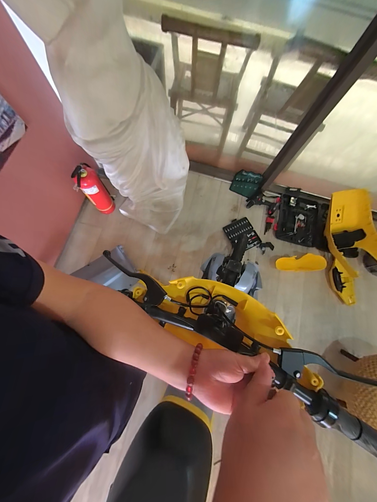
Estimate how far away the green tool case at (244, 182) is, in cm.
148.3
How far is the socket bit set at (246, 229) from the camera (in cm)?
143.6
